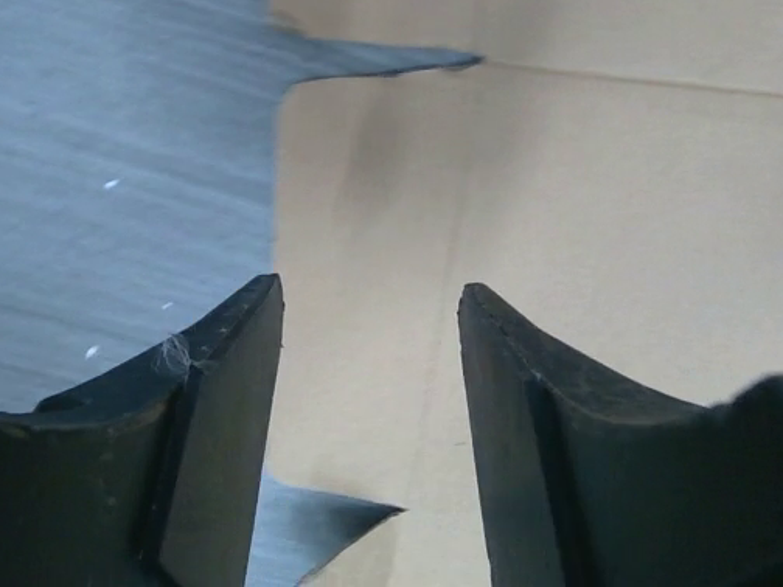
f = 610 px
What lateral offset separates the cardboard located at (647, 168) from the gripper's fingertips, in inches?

Right: 3.4 in.

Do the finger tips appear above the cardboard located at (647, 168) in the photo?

No.

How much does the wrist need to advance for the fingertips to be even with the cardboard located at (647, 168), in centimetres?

5.0 cm.

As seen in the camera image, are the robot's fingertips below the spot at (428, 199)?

Yes.

